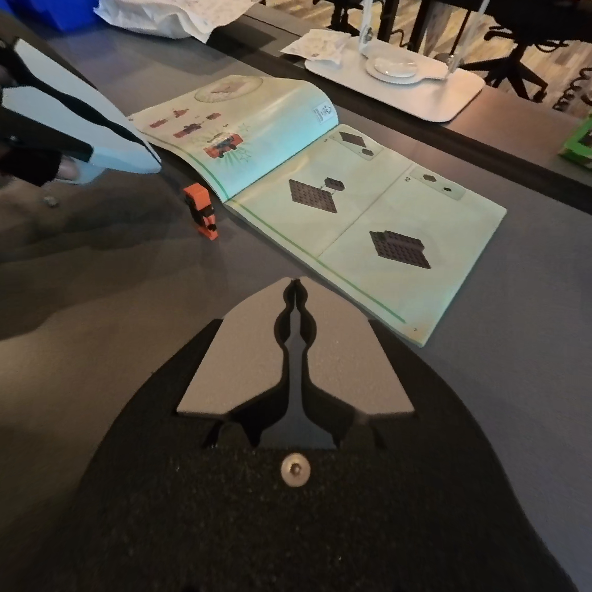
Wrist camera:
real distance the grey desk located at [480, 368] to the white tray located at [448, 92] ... 37.5 cm
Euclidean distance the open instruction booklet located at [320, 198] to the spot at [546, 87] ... 264.2 cm
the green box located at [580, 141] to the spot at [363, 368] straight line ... 38.4 cm
